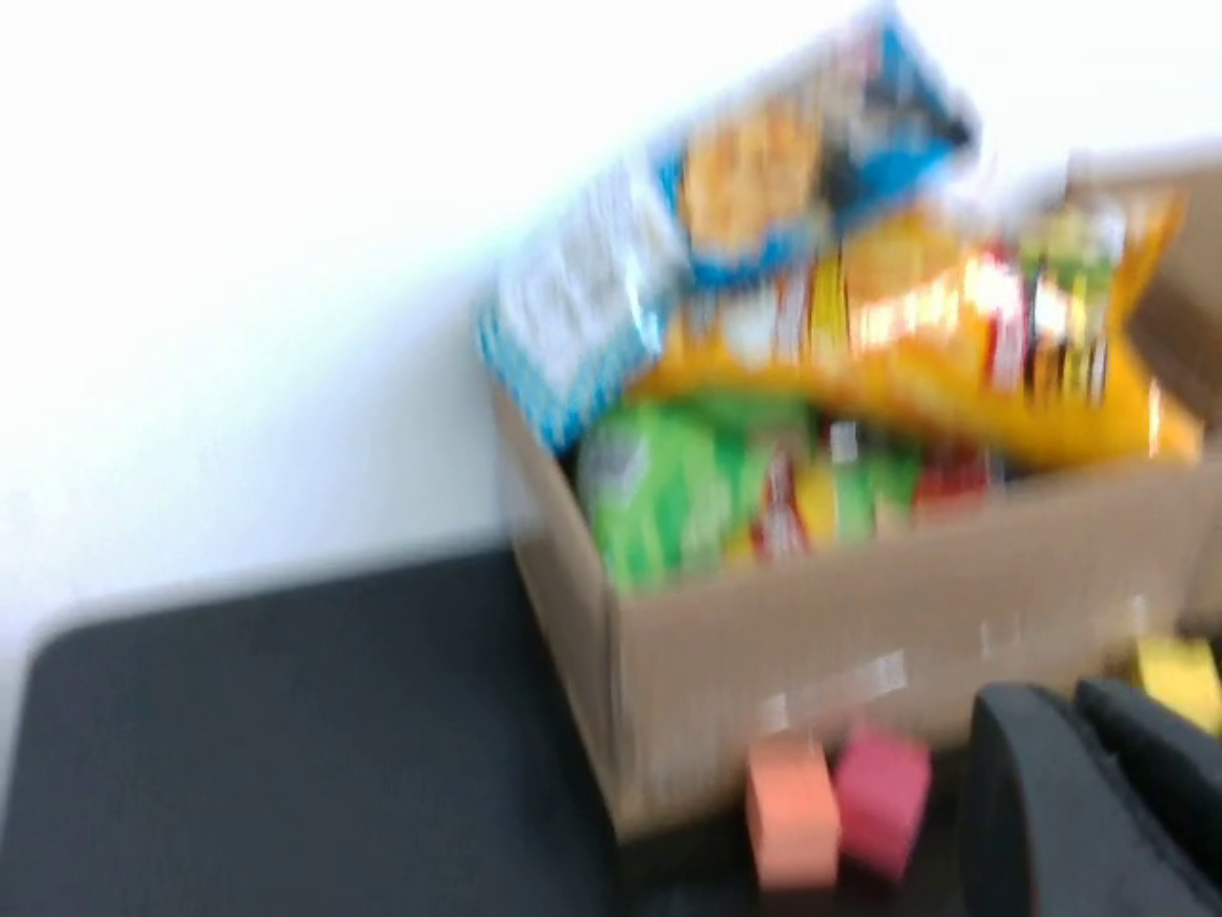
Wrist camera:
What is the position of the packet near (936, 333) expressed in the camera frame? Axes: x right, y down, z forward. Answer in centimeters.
[14.5, -6.1, 50.4]
